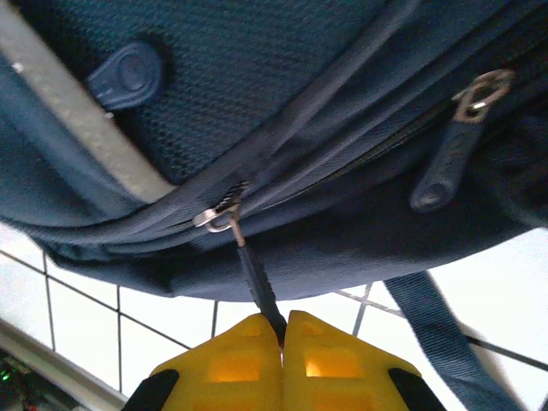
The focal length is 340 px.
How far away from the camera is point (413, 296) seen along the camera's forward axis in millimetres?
185

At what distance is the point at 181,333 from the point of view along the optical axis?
0.902ft

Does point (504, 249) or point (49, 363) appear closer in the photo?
point (504, 249)

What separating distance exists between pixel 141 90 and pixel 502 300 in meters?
0.19

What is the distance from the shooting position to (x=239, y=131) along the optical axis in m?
0.08

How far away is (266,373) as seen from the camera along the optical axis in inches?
2.45

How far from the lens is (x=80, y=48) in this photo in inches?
3.10

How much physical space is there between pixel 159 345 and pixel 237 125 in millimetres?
270

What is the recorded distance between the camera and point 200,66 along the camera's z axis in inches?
2.88

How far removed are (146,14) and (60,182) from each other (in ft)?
0.17

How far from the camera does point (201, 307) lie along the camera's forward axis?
256mm

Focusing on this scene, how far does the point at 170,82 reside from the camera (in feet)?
0.25

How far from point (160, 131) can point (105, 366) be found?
1.124 feet

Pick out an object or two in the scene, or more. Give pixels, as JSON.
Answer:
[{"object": "zip track", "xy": [360, 149]}]

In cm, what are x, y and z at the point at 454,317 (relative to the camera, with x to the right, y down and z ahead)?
(9.7, 5.8, 18.0)

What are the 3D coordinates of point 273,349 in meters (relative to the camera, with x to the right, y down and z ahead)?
(0.000, 0.029, 0.071)

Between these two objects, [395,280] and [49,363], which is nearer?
[395,280]

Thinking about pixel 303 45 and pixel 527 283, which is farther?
pixel 527 283
